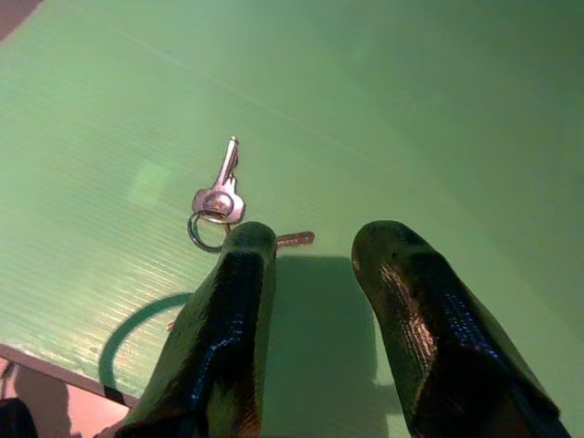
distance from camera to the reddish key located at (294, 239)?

~17.1 cm

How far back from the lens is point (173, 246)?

~16.0 cm

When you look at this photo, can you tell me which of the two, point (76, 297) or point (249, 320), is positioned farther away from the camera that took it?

point (76, 297)

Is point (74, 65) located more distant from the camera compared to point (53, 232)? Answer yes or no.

yes

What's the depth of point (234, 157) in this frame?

~18.6 cm

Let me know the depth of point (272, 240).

~9.3 cm

